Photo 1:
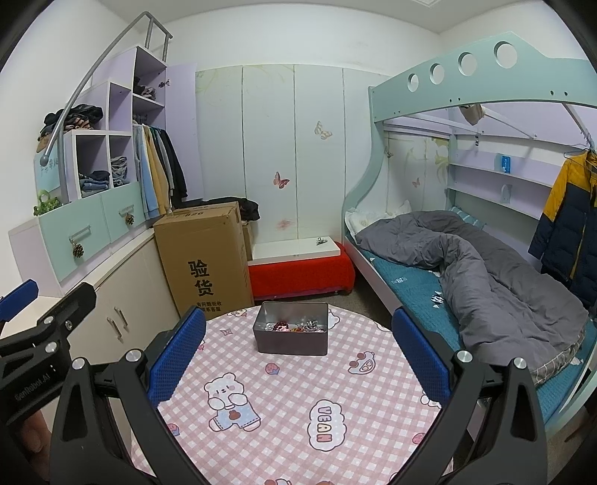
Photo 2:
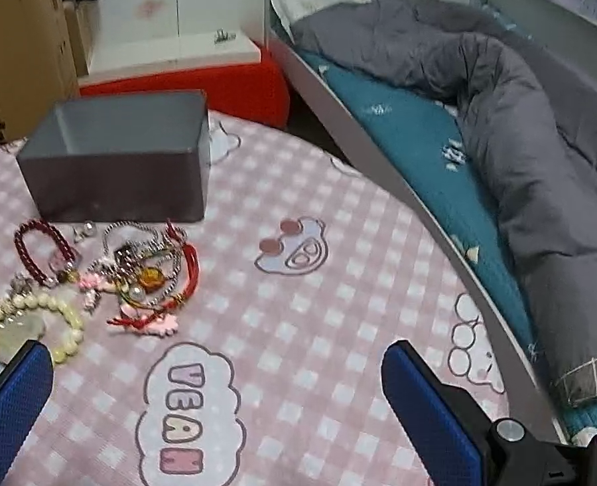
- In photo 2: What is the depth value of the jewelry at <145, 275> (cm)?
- 26 cm.
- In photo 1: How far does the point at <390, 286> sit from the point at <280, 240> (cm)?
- 103 cm.
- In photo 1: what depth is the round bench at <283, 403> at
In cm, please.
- 32 cm.
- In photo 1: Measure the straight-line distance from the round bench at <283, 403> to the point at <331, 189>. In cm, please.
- 168 cm.
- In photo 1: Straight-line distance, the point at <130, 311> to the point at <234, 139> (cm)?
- 137 cm.
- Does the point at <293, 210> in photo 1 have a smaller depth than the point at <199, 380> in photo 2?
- No.
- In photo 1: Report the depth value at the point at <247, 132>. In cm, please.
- 158 cm.
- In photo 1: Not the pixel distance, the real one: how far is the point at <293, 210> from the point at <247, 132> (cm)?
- 72 cm.
